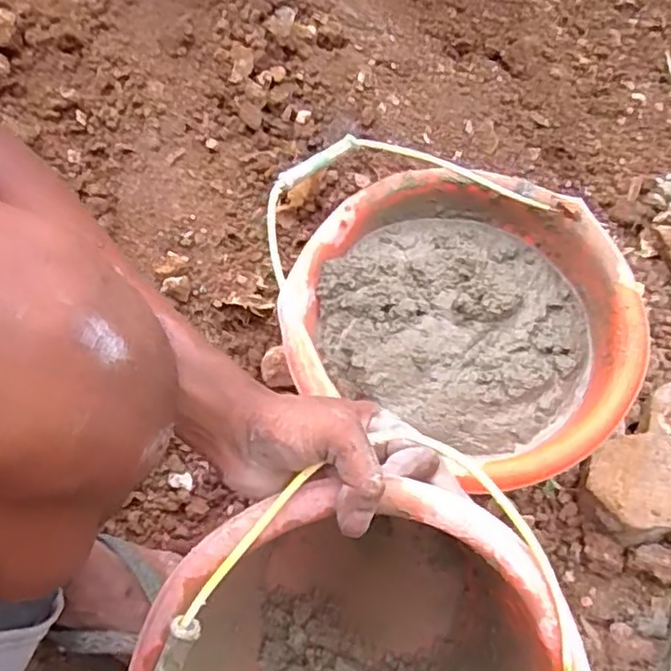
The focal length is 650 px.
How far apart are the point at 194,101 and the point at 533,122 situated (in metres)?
0.41

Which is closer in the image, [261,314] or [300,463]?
[300,463]

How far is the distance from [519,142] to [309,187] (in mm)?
286

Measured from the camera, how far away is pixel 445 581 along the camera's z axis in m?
0.57

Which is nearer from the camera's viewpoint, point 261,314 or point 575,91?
point 261,314

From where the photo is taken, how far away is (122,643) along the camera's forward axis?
0.55 metres

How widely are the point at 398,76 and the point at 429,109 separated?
0.177 feet

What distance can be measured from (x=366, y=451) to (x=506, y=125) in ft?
1.88

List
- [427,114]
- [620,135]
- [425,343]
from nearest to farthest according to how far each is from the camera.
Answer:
[425,343] < [427,114] < [620,135]

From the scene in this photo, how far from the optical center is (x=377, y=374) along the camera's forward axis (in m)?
0.53

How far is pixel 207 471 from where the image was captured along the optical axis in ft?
2.17

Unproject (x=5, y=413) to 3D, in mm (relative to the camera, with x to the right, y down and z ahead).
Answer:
(-96, 23, 196)

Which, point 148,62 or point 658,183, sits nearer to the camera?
point 148,62

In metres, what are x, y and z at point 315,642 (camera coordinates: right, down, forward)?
(-0.016, 0.262, 0.555)

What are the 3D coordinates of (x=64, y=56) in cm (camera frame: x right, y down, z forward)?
(-26.6, -27.6, 65.8)

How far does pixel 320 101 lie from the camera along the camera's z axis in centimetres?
73.6

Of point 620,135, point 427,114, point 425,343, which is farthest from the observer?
point 620,135

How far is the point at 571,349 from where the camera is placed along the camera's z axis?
1.759 feet

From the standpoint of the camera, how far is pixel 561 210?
539 millimetres

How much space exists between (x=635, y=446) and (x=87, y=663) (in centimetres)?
54.6

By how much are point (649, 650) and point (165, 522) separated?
0.47 metres

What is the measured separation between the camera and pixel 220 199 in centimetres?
69.3

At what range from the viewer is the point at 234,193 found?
0.70 m
